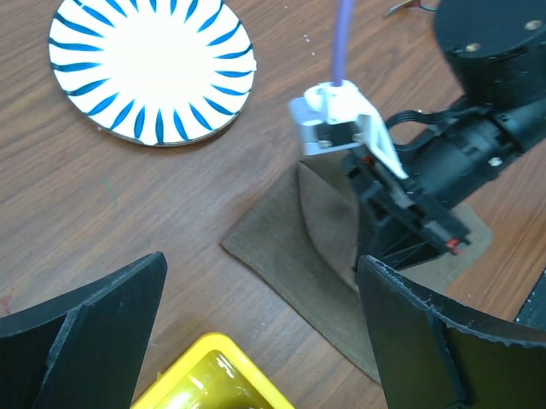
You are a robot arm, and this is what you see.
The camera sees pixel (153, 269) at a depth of 5.3 in.
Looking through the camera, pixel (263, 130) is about 14.9 in away.
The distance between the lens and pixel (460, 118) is 8.4 in.
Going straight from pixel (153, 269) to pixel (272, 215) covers 9.1 in.
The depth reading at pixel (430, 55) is 19.0 in.
